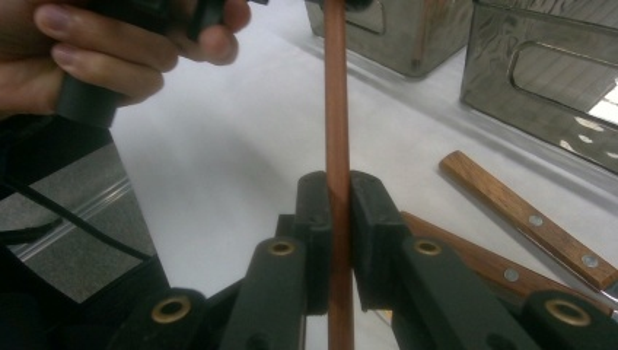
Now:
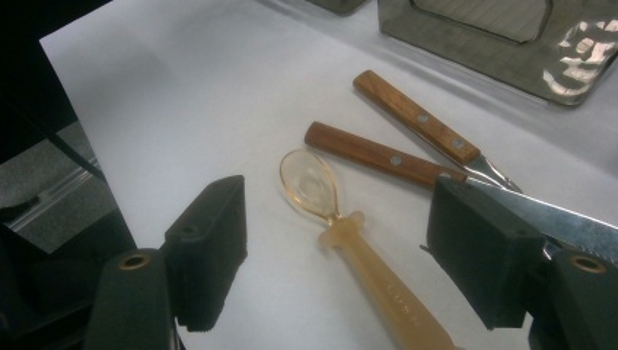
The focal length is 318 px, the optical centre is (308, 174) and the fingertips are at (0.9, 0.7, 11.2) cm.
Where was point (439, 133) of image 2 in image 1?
[562, 243]
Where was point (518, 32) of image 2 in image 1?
out of view
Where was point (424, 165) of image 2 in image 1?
[551, 286]
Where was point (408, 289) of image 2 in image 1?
out of view
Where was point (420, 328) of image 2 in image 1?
out of view
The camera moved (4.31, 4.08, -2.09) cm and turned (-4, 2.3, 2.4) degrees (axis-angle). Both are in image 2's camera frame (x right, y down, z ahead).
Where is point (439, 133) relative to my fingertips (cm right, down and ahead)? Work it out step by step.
In image 1: (562, 243)
Lens distortion: small
With the camera's turn undone = (562, 243) rotated by (4, -2.3, -2.4) degrees = (541, 208)
Shift in x = 541 - 439 = 102 px
Pixels from centre = 541 - 308 = 233 px
Depth = (focal length × move right - pixels from centre × move ahead) / shift = (318 × 4.31 - 233 × (-2.09)) / 102 = (1370.58 - (-486.97)) / 102 = 1857.55 / 102 = 18.2 cm
Right of the camera = (x - centre x) × depth / focal length = (439 - 308) × 18.2 / 318 = 7.5 cm
Down from the camera = (y - centre y) × depth / focal length = (133 - 174) × 18.2 / 318 = -2.3 cm
From the fingertips = (right, down, depth) - fingertips = (7.5, -2.3, 18.2) - (0.9, 0.7, 11.2) = (6.6, -3.0, 7.0) cm
If I closed now, would that point be between the fingertips? no
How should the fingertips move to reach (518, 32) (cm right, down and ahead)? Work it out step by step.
In image 1: out of view, so can't triangulate
Depth by eye ≈ 17.2 cm
Right of the camera ≈ 11.5 cm
Down from the camera ≈ -7.8 cm
From the fingertips = (right, down, depth) - fingertips = (11.5, -7.8, 17.2) - (0.9, 0.7, 11.2) = (10.6, -8.5, 6.0) cm
If I closed now, would that point be between the fingertips? no
